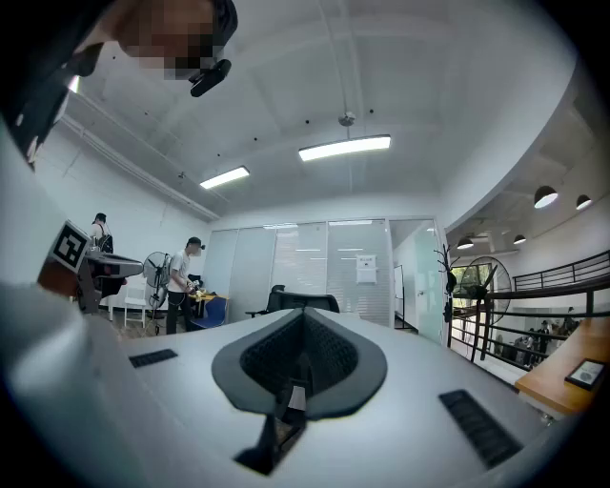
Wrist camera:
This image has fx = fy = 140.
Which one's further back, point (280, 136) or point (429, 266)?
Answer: point (280, 136)
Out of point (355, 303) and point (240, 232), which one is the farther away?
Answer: point (240, 232)
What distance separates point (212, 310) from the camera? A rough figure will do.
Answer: 1.9 metres
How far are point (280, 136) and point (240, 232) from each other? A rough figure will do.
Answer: 2.2 metres
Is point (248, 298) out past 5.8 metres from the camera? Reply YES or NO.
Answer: NO
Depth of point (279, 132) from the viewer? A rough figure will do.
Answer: 2.2 metres
